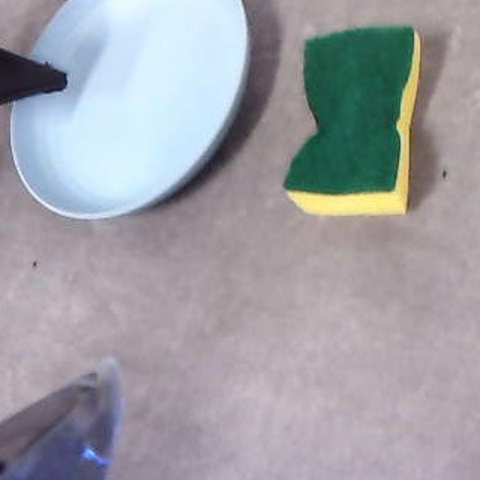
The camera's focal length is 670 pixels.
Of the sponge at x=354, y=119 and the plate at x=134, y=80, the fingers are closer to the sponge.
